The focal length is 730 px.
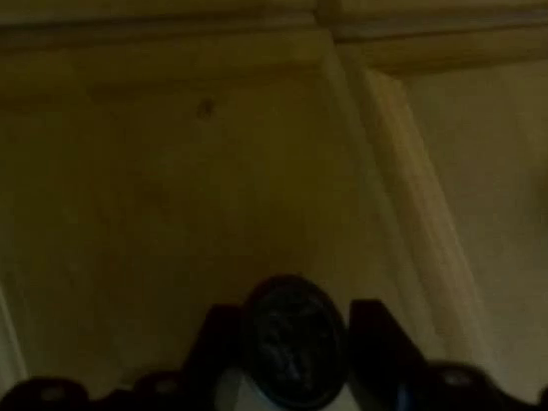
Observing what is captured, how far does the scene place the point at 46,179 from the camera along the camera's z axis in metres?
0.160

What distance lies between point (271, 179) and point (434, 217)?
7.1cm

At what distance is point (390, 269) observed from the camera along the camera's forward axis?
0.726 feet

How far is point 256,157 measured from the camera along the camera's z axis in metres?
0.199

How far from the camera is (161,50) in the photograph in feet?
0.642

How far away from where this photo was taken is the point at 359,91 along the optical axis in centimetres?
24.6

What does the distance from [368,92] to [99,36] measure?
0.097 m

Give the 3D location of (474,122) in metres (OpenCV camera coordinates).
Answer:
(0.069, -0.029, 0.273)

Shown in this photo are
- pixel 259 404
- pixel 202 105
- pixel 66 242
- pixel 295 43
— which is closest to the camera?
pixel 259 404

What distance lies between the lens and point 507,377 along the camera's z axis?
245 mm

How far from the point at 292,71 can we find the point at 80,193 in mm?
83

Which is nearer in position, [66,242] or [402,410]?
[402,410]

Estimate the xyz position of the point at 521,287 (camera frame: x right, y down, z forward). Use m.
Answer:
(0.082, 0.028, 0.261)

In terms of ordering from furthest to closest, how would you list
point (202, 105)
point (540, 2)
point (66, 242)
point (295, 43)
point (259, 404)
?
point (540, 2), point (295, 43), point (202, 105), point (66, 242), point (259, 404)

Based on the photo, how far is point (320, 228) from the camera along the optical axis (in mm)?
206

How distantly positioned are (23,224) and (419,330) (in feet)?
0.411

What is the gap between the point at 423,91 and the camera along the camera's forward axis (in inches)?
10.29

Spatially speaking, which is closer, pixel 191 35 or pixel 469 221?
pixel 191 35

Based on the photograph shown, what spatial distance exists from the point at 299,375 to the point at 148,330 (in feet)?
0.119

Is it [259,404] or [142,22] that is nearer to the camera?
[259,404]

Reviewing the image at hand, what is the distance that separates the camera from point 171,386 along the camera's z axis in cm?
12.2

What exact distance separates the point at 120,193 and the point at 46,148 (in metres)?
0.020

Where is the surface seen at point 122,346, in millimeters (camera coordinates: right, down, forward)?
(-34, 32, 161)
